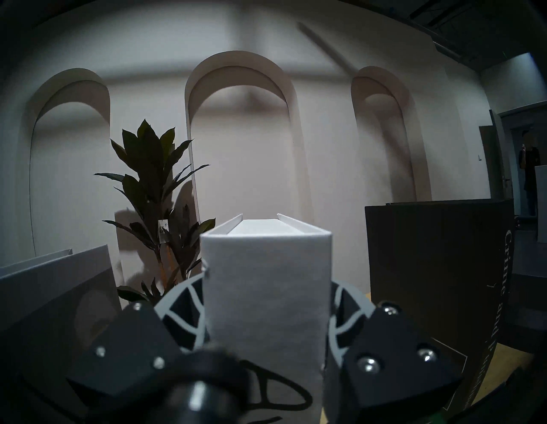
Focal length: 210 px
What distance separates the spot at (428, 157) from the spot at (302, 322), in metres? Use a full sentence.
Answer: The straight-line distance between the spot at (428, 157) and the spot at (302, 322) is 2.37 metres.
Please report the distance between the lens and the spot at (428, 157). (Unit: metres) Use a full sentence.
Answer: The distance between the lens and the spot at (428, 157) is 1.80 metres.
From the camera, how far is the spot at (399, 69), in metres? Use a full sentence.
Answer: The image puts the spot at (399, 69) at a depth of 1.77 metres.
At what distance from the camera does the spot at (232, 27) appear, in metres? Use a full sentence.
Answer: By my estimate, the spot at (232, 27) is 1.38 metres from the camera.
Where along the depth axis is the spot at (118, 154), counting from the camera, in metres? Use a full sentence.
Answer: The distance from the camera to the spot at (118, 154) is 0.94 metres.
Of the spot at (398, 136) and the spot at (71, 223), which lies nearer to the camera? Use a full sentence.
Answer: Of the spot at (398, 136) and the spot at (71, 223), the camera is closer to the spot at (71, 223).
